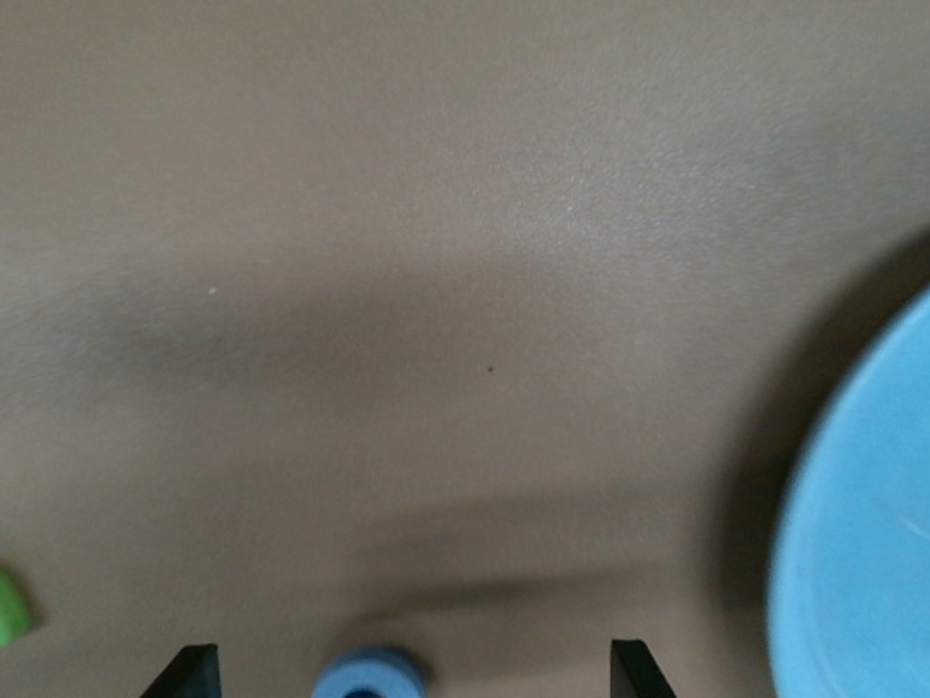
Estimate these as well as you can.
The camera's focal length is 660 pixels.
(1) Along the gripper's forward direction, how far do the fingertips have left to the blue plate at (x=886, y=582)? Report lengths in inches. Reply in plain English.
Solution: To be level with the blue plate at (x=886, y=582), the gripper must still advance 0.6 inches.
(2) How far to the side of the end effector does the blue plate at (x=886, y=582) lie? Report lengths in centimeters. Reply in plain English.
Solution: The lateral move that lines the hand up with the blue plate at (x=886, y=582) is 12.7 centimeters right.
